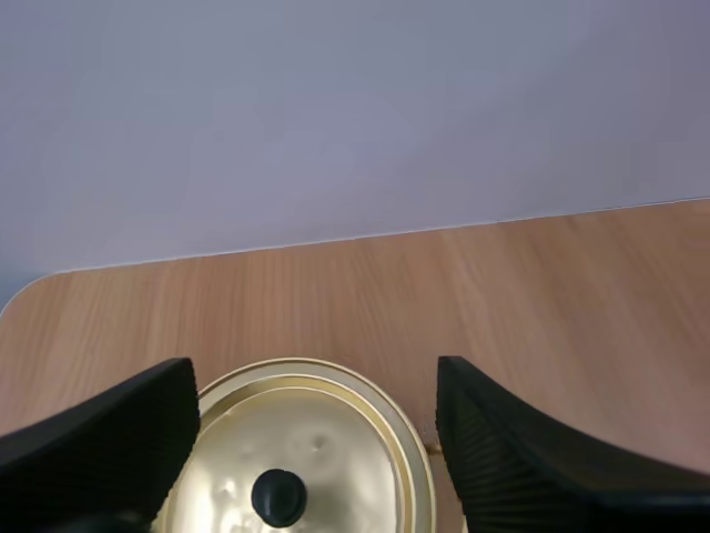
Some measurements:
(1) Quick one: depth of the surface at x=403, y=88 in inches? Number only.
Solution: 11.7
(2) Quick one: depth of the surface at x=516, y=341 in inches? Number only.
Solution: 14.4
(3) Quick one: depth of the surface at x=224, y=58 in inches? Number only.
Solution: 10.3
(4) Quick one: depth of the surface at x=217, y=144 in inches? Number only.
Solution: 12.5
